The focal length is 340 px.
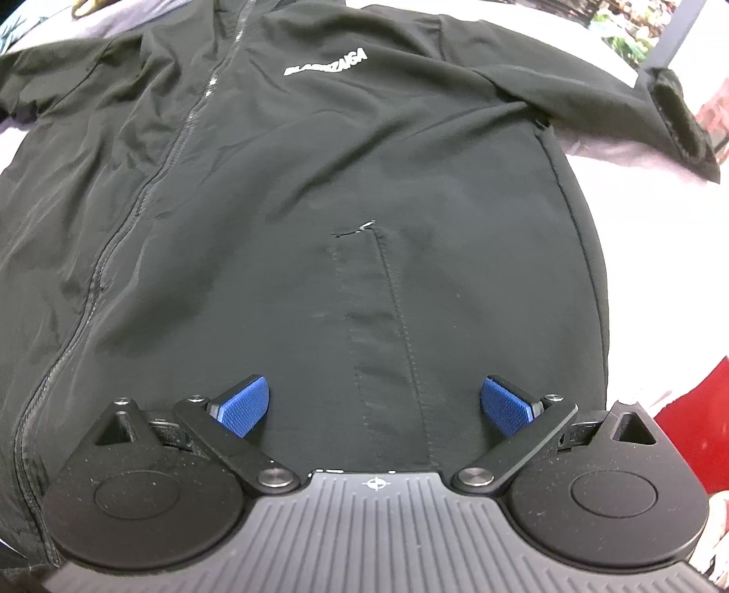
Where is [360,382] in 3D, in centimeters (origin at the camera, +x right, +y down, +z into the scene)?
(-0.8, 3.4, 15.6)

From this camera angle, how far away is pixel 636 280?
8.72 inches

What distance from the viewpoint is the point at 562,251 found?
0.183 m

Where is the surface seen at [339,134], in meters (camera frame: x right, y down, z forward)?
(-0.025, -0.117, 0.212)

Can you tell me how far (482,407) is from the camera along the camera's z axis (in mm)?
146

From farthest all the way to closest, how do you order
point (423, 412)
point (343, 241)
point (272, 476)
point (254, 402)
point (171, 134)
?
point (171, 134) → point (343, 241) → point (423, 412) → point (254, 402) → point (272, 476)

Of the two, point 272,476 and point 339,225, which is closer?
point 272,476

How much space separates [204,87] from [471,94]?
0.800 ft

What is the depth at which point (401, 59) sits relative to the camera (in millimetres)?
245

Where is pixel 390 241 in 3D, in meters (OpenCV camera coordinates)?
(0.008, -0.036, 0.187)

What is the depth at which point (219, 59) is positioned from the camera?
0.265m

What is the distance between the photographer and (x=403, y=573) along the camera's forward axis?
3.8cm

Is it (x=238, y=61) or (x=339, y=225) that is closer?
(x=339, y=225)

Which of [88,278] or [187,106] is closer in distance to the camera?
[88,278]

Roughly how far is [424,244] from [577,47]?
1.549 feet

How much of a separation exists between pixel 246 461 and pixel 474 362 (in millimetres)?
120

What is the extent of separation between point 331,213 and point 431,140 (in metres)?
0.092

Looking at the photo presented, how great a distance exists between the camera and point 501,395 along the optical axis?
0.117 m

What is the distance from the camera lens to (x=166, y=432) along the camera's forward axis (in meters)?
0.079

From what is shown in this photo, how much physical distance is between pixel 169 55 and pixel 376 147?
0.890 feet

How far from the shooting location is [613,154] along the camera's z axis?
26.3 cm

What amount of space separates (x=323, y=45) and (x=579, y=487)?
389 mm

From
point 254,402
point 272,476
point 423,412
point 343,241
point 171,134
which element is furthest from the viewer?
point 171,134
